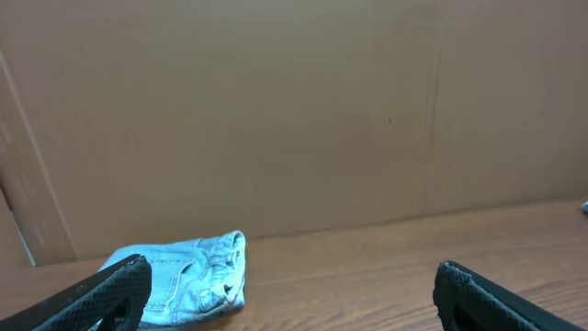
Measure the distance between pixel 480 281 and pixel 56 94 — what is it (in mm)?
706

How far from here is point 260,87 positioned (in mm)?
578

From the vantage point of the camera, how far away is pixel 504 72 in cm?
61.9

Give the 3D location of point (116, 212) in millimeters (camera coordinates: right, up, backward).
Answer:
(-387, -100, -640)

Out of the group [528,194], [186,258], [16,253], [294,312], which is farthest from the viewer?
[528,194]

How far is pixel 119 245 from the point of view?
66.6 cm

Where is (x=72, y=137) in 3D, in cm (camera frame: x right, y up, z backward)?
(-44.0, 5.7, -58.1)

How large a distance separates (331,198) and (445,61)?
367mm

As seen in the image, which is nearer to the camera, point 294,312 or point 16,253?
point 294,312

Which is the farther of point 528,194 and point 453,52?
point 528,194

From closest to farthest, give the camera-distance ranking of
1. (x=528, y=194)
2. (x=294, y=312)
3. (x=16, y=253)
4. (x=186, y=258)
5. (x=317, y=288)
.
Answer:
(x=294, y=312)
(x=317, y=288)
(x=186, y=258)
(x=16, y=253)
(x=528, y=194)

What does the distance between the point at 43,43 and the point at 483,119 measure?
0.88m

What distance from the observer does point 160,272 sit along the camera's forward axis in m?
0.52

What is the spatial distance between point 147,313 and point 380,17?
63.4 cm

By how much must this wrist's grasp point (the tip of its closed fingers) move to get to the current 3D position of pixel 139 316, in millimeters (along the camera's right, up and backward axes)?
(-46, -12, 6)

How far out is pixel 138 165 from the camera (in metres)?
0.61

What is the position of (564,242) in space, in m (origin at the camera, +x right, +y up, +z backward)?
(0.523, -0.147, -0.574)

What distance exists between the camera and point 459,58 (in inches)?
23.51

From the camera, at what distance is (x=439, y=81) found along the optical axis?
609mm

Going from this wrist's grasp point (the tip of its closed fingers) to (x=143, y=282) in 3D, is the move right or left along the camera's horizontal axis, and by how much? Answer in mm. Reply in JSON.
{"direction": "left", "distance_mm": 46}

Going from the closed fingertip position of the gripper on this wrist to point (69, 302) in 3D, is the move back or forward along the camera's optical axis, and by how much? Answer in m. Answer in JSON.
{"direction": "back", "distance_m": 0.032}

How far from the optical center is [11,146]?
22.93 inches

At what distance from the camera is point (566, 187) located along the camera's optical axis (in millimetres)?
737

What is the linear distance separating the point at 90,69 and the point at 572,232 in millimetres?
994

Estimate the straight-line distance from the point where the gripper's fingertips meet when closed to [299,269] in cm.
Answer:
49.5

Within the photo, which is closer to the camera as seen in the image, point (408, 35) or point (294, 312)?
point (294, 312)

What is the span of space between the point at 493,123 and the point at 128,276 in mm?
762
